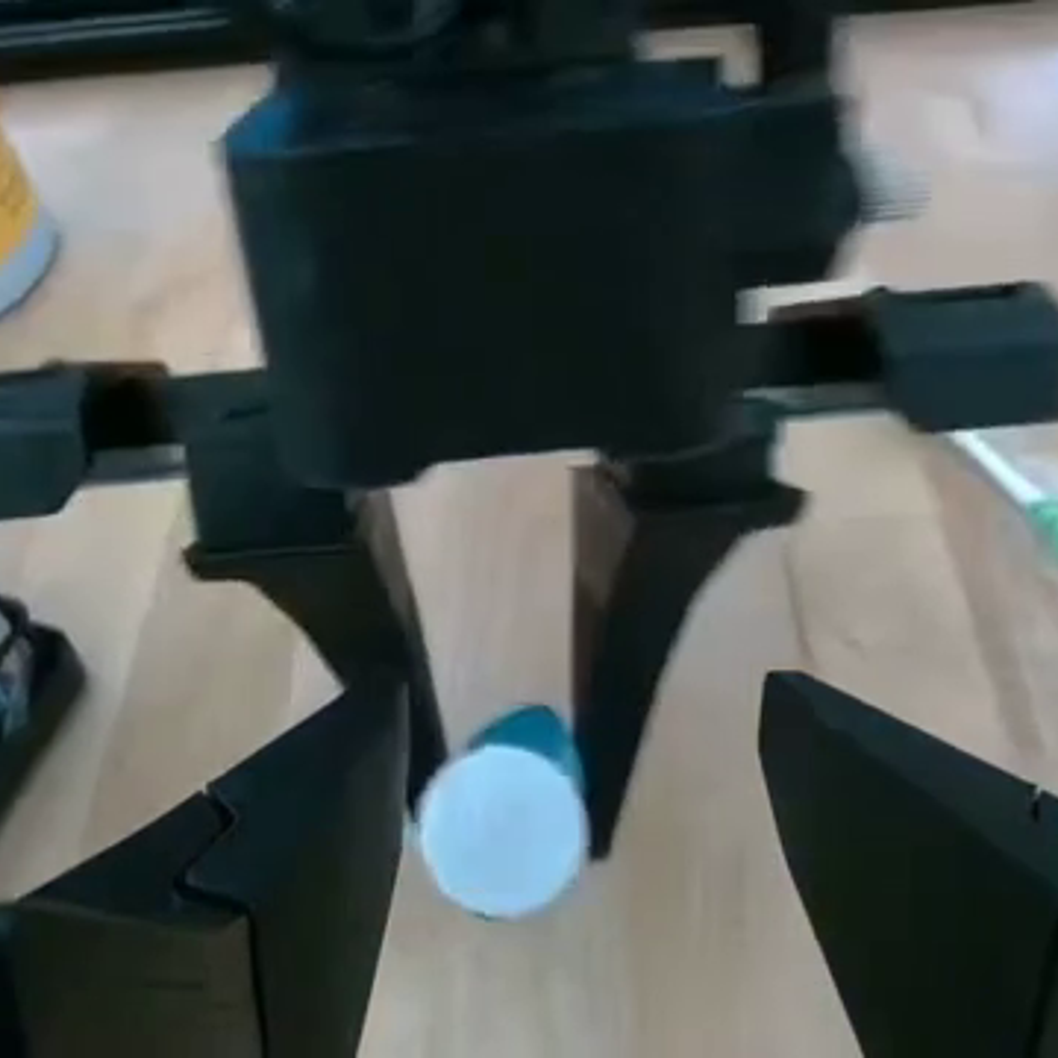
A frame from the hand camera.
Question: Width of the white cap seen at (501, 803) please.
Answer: 2.2cm

